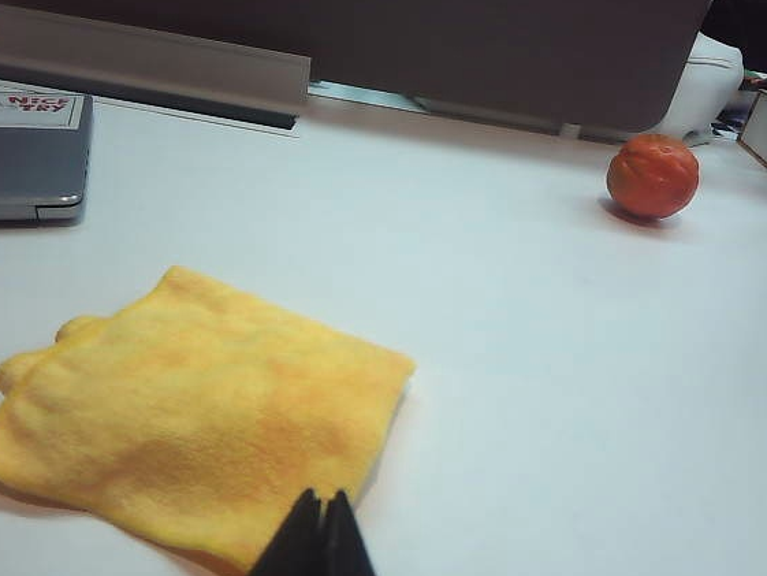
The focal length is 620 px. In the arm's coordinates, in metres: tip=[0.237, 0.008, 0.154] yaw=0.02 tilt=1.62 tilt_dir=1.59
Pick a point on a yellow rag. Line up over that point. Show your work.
Yellow rag: pixel (197, 405)
Going straight down, the gripper lands: below the picture
Offset right in the picture ≈ -0.056 m
Offset up in the picture ≈ 0.137 m
Picture right, in the arm's axes = (cos(yaw), sin(yaw)) = (cos(0.02), sin(0.02)) = (1.000, 0.020)
Picture up, in the arm's axes = (-sin(yaw), cos(yaw)) = (-0.020, 1.000)
Move = offset right · picture right + offset up · picture up = -0.056 · (1.000, 0.020) + 0.137 · (-0.020, 1.000) = (-0.059, 0.136) m
Target = tip + move = (0.237, 0.008) + (-0.059, 0.136) = (0.178, 0.144) m
Distance to move = √((-0.059)² + 0.136²) = 0.148 m
Already lined up (within 0.02 m)? 0.148 ≥ 0.02, so no
